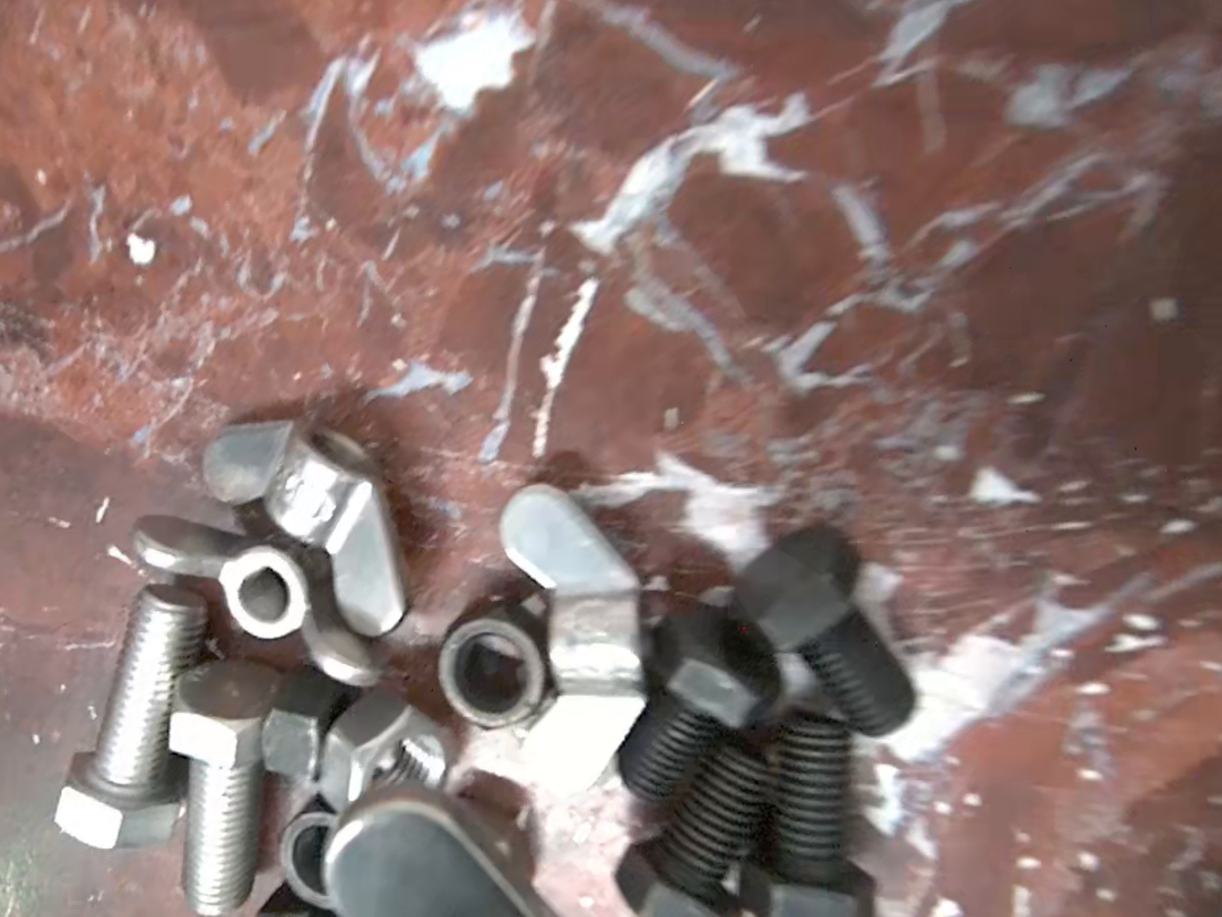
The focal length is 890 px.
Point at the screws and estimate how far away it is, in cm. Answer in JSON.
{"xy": [142, 702], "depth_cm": 18.7}
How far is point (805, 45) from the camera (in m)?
0.152
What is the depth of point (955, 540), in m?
0.158
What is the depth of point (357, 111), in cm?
17.2
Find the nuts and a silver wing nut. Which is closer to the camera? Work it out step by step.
Nuts: pixel (494, 671), depth ≈ 18.1 cm
Silver wing nut: pixel (451, 895), depth ≈ 9.0 cm
Comparison: 9.0 < 18.1
Closer to the camera: silver wing nut
